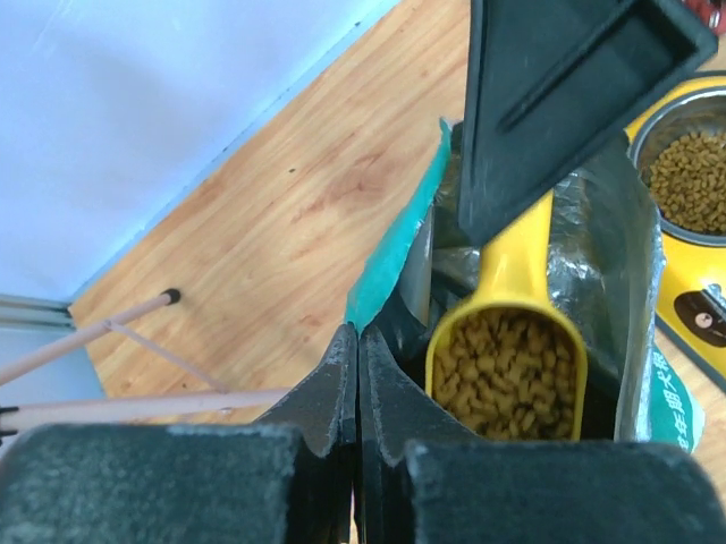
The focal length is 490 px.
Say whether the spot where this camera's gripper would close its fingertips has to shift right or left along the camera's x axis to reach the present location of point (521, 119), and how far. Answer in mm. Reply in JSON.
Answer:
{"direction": "right", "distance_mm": 48}

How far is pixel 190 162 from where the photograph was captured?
2.062ft

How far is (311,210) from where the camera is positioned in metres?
0.57

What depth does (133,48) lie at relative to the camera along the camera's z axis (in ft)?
1.54

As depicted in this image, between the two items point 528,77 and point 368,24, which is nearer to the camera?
point 528,77

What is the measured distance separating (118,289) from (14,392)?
6.59 inches

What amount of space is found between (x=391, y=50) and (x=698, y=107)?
1.037 feet

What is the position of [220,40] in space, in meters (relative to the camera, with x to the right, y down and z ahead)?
(-0.150, -0.245, 0.516)

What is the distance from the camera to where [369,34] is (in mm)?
580

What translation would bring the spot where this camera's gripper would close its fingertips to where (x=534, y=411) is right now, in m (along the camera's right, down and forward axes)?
(0.057, 0.027, 0.009)

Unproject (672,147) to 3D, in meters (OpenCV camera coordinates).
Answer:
(0.275, -0.111, 0.433)

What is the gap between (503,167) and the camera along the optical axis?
0.15 meters

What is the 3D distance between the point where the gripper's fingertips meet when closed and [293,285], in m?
0.42

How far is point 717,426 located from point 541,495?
0.47m

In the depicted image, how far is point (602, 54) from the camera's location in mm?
134

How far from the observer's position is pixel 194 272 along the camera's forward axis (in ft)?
2.01

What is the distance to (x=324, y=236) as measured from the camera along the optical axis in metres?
0.56

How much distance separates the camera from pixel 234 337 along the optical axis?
0.58m

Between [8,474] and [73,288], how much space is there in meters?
0.76

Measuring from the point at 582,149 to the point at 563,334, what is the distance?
2.35 inches

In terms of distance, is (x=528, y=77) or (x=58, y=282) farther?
(x=58, y=282)

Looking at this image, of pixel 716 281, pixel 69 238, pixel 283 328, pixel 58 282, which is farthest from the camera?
pixel 58 282

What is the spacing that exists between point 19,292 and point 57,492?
0.75m

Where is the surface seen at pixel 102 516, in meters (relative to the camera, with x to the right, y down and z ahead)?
(-0.016, 0.015, 0.030)

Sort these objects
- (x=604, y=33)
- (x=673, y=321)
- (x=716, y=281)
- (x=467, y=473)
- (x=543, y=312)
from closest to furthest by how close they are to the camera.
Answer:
(x=467, y=473) → (x=604, y=33) → (x=543, y=312) → (x=716, y=281) → (x=673, y=321)

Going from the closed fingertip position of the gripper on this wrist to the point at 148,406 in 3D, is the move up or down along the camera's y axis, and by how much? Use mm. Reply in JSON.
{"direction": "down", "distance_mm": 79}

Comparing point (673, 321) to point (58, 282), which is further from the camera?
point (58, 282)
